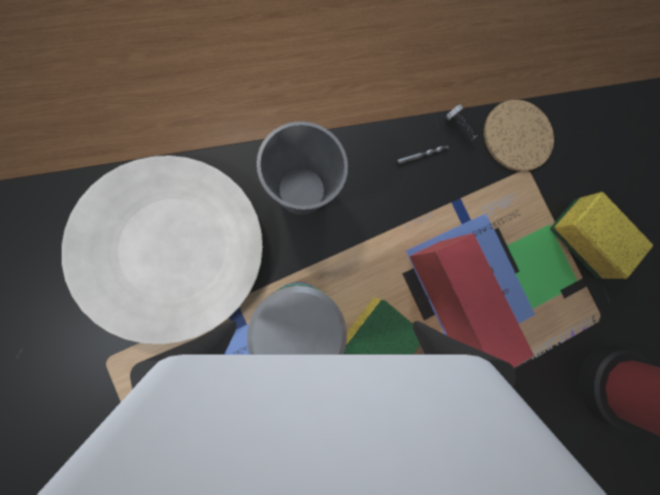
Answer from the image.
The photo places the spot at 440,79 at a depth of 1.38m.
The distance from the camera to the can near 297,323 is 0.18m.
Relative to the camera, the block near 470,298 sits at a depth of 0.26m.
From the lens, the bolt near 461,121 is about 0.34m away.
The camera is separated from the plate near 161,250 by 0.29m.
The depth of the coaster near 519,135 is 0.35m.
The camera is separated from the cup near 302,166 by 0.31m.
